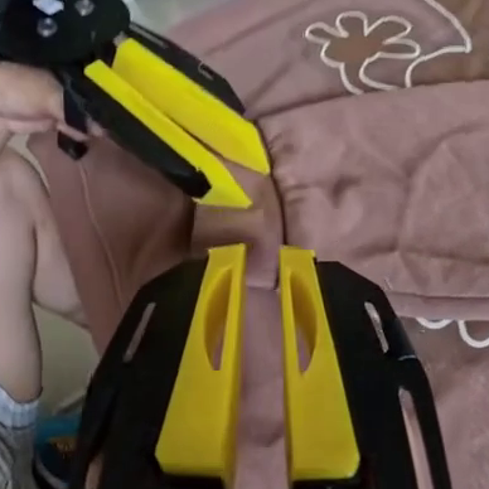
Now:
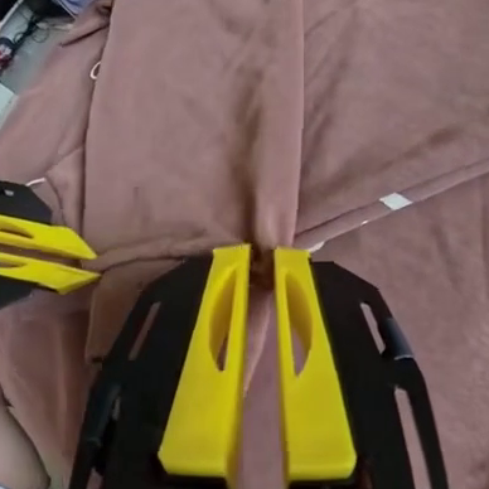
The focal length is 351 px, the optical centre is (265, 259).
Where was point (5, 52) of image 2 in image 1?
out of view
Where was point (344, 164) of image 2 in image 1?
out of view
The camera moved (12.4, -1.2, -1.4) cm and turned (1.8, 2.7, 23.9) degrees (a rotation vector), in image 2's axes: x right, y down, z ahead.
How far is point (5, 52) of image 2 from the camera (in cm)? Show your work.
In image 1: out of view, so can't triangulate
Depth by eye ~ 165.1 cm
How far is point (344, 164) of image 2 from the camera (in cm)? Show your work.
In image 1: out of view, so can't triangulate
Depth by eye ~ 18.7 cm
